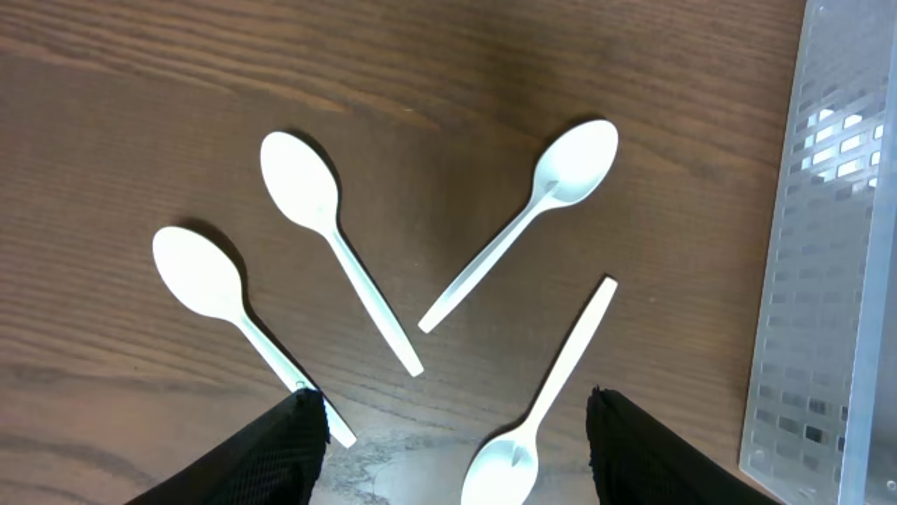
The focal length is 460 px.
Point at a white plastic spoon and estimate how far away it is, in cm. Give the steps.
Position in the image: (578, 159)
Opposite edges: (422, 318), (613, 126)
Apparent span = √((613 - 422)² + (318 - 126)²) = 271 px
Physical span ≈ 16.4 cm
Depth = focal length · physical span / apparent span = 460 · 16.4 / 271 = 27.8 cm
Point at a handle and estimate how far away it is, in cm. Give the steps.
Position in the image: (372, 299)
Opposite edges: (331, 233), (418, 374)
Apparent span = √((418 - 331)² + (374 - 233)²) = 166 px
Physical span ≈ 10.0 cm
Depth = focal length · physical span / apparent span = 460 · 10.0 / 166 = 27.7 cm
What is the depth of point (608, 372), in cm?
27.6
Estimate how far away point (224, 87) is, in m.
0.292
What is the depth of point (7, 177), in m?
0.285
